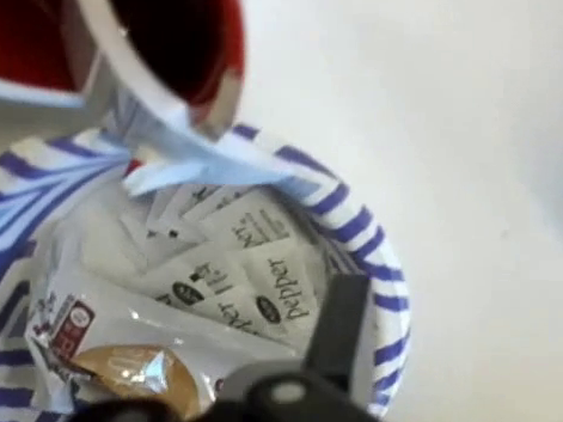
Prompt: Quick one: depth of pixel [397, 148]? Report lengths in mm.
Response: It's 293 millimetres away.

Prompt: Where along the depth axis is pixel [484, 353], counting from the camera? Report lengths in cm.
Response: About 32.7 centimetres.

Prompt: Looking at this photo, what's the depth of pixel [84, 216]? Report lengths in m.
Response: Roughly 0.304 metres from the viewpoint.

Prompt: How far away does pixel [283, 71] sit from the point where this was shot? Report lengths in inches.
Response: Depth: 11.2 inches.

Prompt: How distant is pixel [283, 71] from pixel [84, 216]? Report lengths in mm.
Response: It comes to 82 millimetres.

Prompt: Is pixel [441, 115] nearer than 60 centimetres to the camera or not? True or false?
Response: True.

